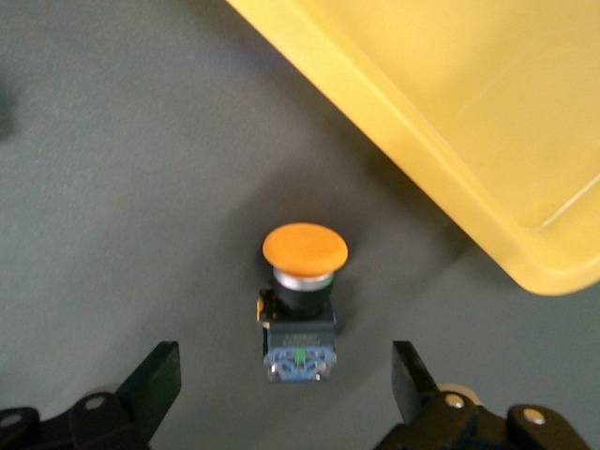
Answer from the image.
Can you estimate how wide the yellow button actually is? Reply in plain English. The yellow button: about 3.9 cm.
